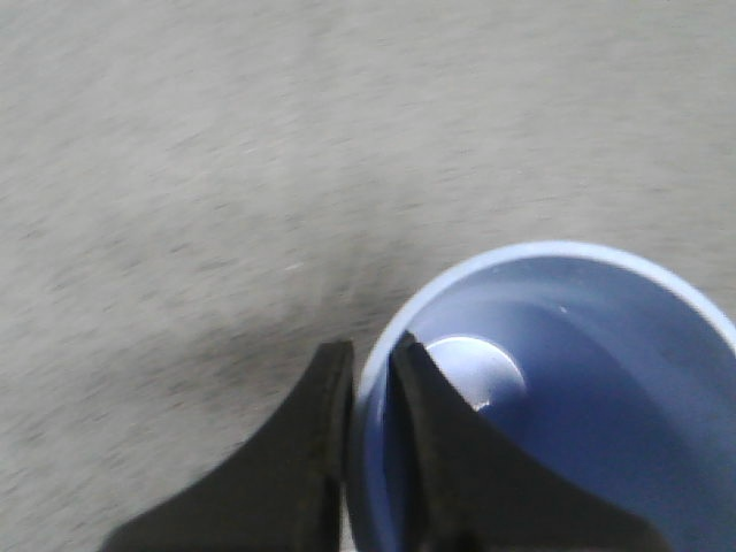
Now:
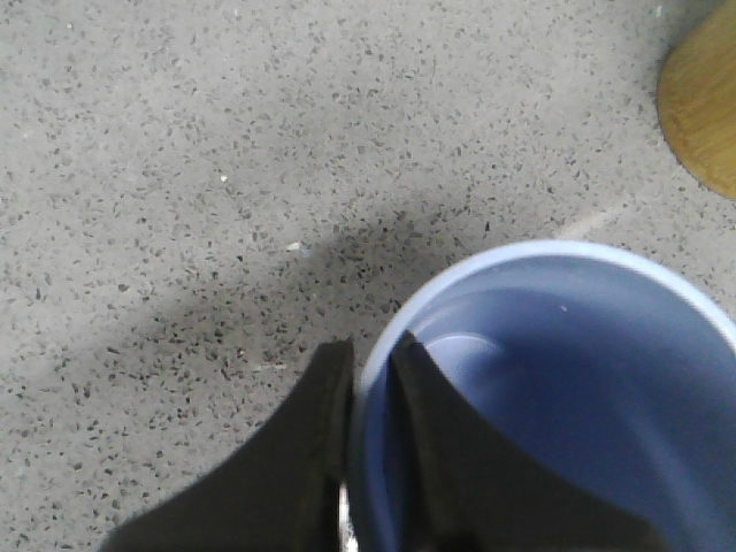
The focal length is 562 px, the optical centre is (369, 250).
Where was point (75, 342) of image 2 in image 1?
hidden
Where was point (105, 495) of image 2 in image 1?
hidden
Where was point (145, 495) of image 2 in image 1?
hidden
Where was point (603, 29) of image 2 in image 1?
out of view
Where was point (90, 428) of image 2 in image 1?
hidden
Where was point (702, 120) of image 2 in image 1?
out of view
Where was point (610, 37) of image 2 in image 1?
out of view
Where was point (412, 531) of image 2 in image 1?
on the gripper
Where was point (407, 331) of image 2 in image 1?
on the gripper
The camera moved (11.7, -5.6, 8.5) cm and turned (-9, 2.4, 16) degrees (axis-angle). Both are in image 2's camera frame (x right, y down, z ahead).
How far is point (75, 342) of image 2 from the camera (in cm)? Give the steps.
Same point in image 1: hidden, so can't triangulate
Depth ≈ 19.3 cm
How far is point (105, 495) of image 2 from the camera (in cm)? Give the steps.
Same point in image 1: hidden, so can't triangulate
Depth ≈ 18.6 cm
